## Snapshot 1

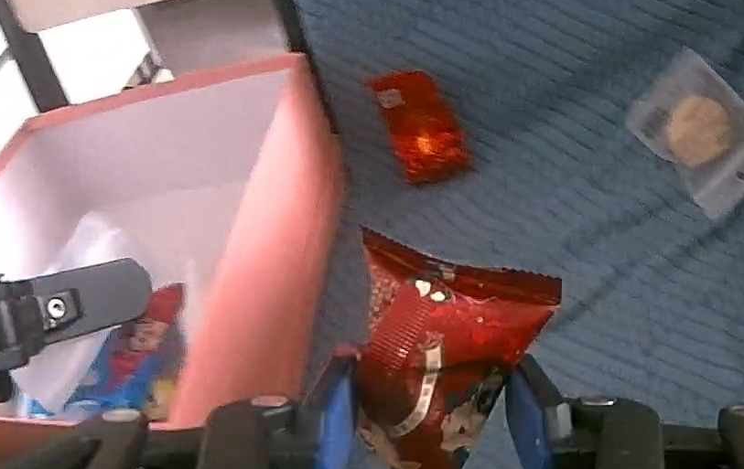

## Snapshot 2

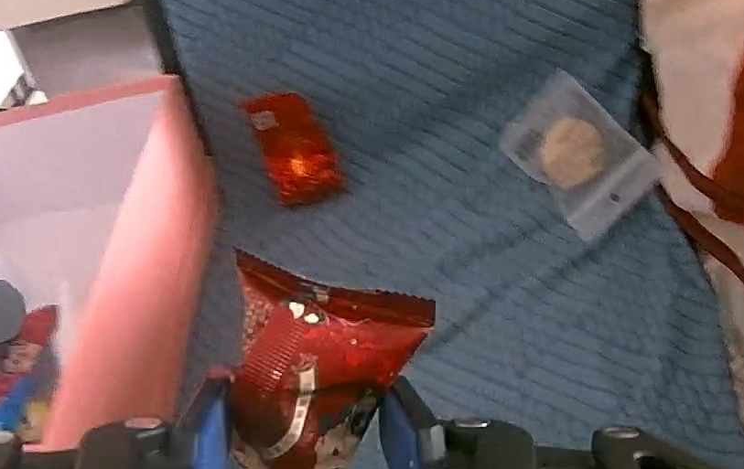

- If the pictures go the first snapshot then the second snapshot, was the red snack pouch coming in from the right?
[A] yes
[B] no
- A
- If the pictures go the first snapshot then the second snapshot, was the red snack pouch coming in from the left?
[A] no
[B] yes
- A
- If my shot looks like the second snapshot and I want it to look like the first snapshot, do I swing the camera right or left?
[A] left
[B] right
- A
